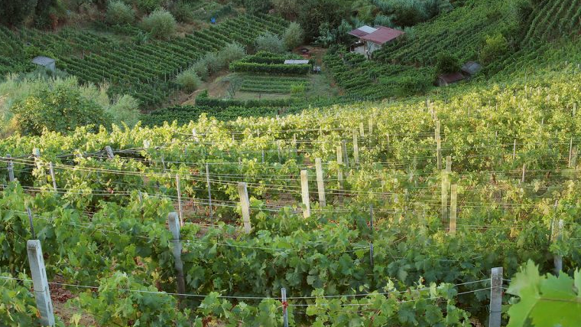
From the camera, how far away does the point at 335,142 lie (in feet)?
42.2

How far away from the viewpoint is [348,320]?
5286 millimetres

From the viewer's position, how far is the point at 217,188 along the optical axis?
10.8 metres

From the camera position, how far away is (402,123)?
15.6 meters

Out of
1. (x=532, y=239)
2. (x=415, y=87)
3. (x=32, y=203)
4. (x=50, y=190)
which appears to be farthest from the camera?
(x=415, y=87)

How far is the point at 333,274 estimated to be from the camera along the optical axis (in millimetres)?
6403

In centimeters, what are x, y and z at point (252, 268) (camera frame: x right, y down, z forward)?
(-41, 114, 664)

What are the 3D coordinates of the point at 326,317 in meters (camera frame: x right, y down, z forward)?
(0.32, 1.34, 5.33)

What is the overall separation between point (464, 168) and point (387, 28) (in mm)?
37573

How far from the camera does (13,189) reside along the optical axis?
348 inches

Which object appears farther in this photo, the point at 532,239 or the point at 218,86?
the point at 218,86

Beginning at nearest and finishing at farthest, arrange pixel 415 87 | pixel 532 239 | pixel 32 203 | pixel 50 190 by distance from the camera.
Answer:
pixel 532 239 → pixel 32 203 → pixel 50 190 → pixel 415 87

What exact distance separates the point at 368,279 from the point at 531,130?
900 cm

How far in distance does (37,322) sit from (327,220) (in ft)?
13.0

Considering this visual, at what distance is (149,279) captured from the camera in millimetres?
6790

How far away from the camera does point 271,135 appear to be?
16.0 m

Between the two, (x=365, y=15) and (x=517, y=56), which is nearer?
(x=517, y=56)

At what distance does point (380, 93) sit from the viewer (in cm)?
3840

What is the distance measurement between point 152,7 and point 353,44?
18.1 meters

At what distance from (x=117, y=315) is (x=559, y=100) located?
50.7 ft

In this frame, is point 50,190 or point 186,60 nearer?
point 50,190

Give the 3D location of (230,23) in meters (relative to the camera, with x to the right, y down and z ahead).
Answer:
(-5.20, -12.13, 53.06)

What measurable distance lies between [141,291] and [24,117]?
14507 mm
